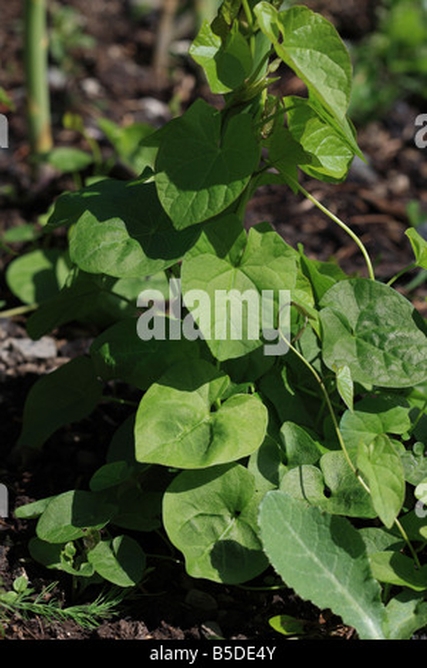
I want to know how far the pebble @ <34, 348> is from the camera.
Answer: 69.9cm
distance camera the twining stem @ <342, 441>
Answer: 53.7cm
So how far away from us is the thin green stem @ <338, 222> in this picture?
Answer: 54.5cm
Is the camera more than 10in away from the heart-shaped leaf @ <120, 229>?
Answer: Yes
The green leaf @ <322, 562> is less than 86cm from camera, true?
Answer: Yes
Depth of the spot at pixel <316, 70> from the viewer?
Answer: 48.6cm
